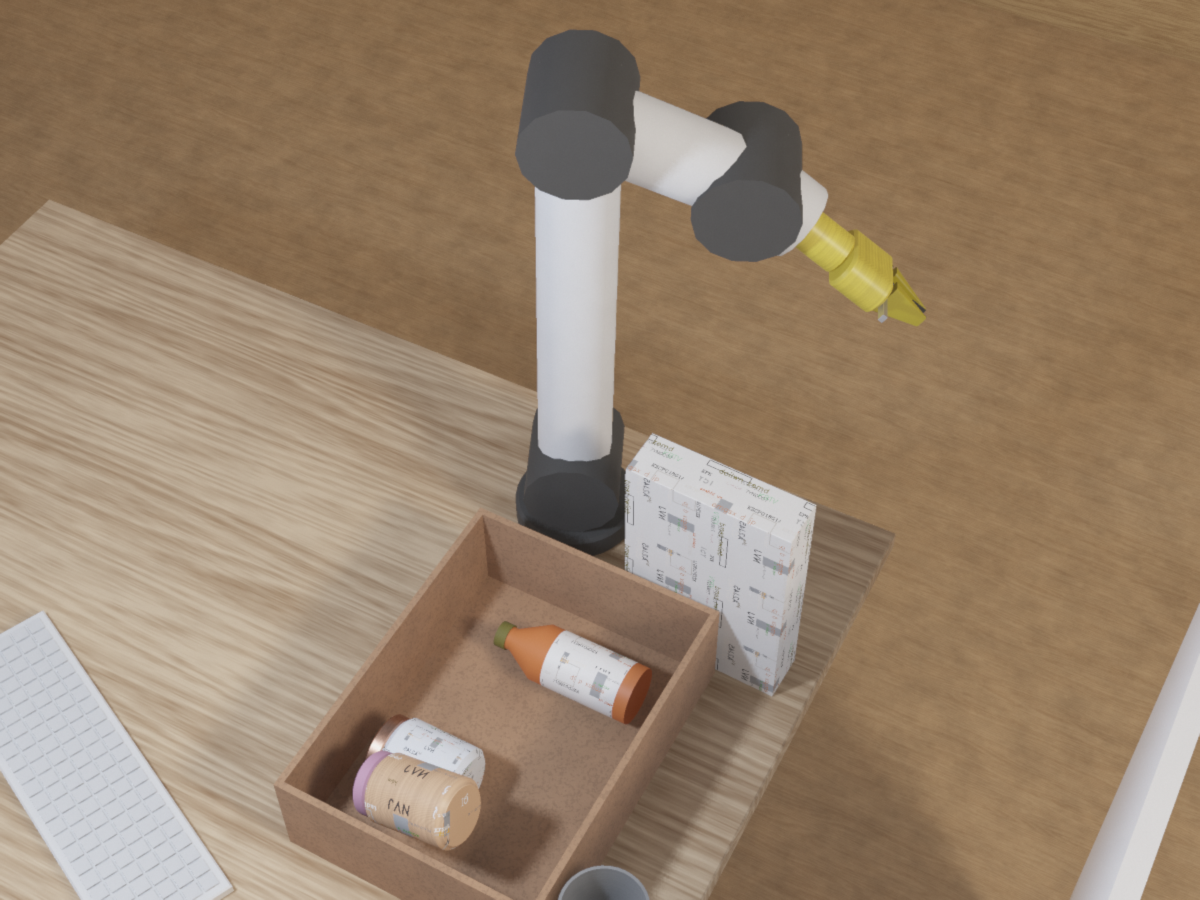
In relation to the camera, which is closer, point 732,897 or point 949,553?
point 732,897

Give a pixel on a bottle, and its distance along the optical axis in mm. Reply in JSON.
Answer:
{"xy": [578, 669], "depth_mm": 1923}

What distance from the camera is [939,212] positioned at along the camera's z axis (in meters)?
3.88

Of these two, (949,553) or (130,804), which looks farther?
(949,553)

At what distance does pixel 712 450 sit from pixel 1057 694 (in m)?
0.80

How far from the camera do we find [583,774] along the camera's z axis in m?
1.91

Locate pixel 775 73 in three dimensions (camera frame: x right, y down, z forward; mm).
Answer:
(414, -889, 4188)

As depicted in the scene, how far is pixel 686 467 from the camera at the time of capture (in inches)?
71.66

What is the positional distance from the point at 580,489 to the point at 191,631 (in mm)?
476

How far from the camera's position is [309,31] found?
4303mm

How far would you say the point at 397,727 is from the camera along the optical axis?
1.85 meters

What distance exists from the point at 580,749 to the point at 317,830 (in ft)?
0.99

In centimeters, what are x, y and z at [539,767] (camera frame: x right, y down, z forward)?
(-6.5, 34.3, 191.7)

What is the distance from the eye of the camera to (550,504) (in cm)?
204.0

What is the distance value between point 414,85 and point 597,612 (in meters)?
2.43

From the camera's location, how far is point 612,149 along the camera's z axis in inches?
64.10

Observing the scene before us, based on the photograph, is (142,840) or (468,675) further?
(468,675)

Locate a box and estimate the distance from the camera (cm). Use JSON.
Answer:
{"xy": [722, 552], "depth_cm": 183.2}

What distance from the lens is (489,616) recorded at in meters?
2.04
